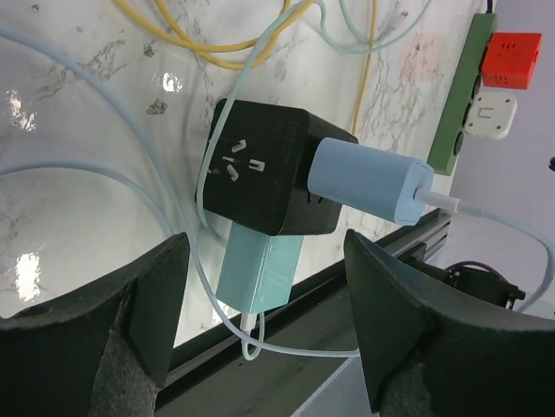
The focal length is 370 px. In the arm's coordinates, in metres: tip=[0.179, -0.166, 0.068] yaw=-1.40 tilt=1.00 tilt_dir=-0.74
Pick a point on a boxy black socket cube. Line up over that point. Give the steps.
Boxy black socket cube: pixel (256, 185)
Where the gripper would land: (167, 203)
Gap right in the picture ≈ 0.021 m
Gap up in the picture ≈ 0.012 m
Picture right, in the arm's axes = (cos(yaw), sin(yaw)) = (cos(-1.40), sin(-1.40)) = (0.170, -0.985)
Picture up, in the arm's axes = (-sin(yaw), cos(yaw)) = (0.985, 0.170)
Move = gap right × picture right + gap up × picture up = 0.021 × (0.170, -0.985) + 0.012 × (0.985, 0.170) = (0.015, -0.019) m
Target = tip + move = (0.179, -0.166) + (0.015, -0.019) = (0.194, -0.185) m
Length of the move = √(0.015² + (-0.019)²) = 0.024 m
Already lined up (within 0.02 m)? 0.024 ≥ 0.02, so no
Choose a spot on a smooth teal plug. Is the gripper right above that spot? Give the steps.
Smooth teal plug: pixel (260, 262)
Where the gripper would land: (167, 203)
Gap right in the picture ≈ 0.017 m
Gap up in the picture ≈ -0.025 m
Picture right, in the arm's axes = (cos(yaw), sin(yaw)) = (cos(-1.40), sin(-1.40)) = (0.170, -0.985)
Picture up, in the arm's axes = (-sin(yaw), cos(yaw)) = (0.985, 0.170)
Move = gap right × picture right + gap up × picture up = 0.017 × (0.170, -0.985) + (-0.025) × (0.985, 0.170) = (-0.022, -0.021) m
Target = tip + move = (0.179, -0.166) + (-0.022, -0.021) = (0.157, -0.187) m
Length of the move = √((-0.022)² + (-0.021)²) = 0.030 m
Lined up (within 0.02 m)? 0.030 ≥ 0.02, so no
